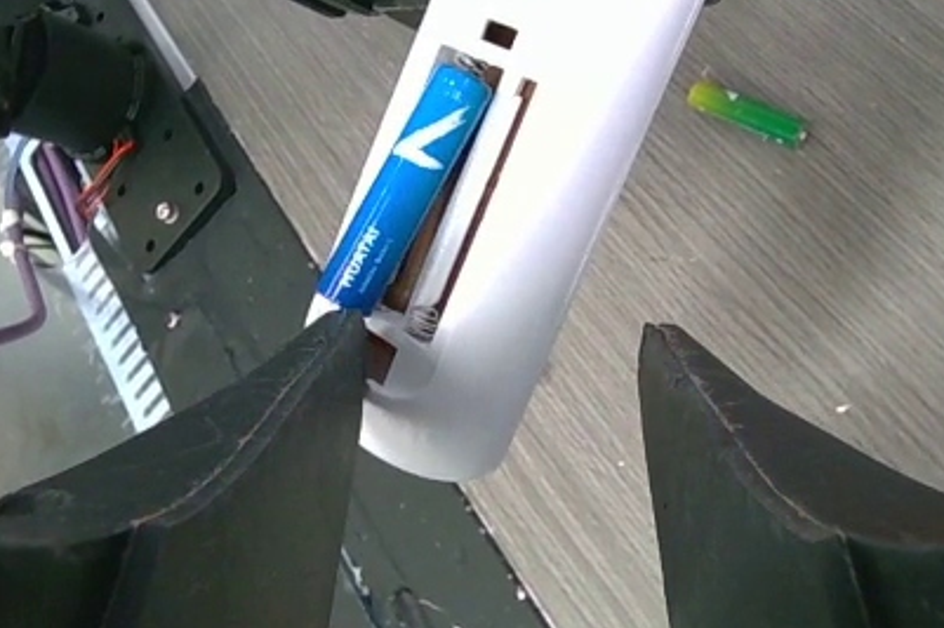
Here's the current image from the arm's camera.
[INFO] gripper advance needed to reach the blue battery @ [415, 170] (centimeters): 1.7
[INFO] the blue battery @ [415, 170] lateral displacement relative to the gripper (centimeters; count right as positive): -1.3
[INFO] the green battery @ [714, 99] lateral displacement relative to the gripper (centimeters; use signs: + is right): 7.1
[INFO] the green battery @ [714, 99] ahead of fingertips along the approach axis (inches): 6.2
